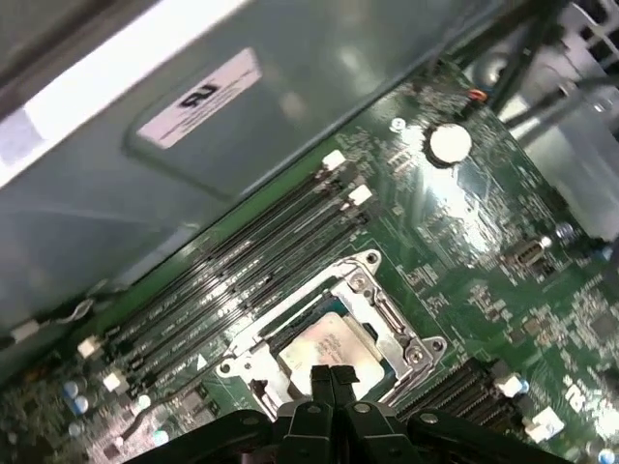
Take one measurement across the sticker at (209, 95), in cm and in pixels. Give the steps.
True size: about 3.1 cm
Opposite edges: (150, 141), (255, 60)
Size in the image = sqrt((255 - 150)^2 + (141 - 60)^2) = 133 px
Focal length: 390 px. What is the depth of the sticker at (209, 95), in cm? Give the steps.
Distance from the camera = focal length * true size / size in the image = 390 * 3.1 / 133 = 9.1 cm
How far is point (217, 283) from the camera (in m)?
0.196
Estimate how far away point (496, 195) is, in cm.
19.7
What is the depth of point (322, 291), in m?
0.194
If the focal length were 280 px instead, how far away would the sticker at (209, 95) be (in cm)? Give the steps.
Distance from the camera = focal length * true size / size in the image = 280 * 3.1 / 133 = 6.5 cm
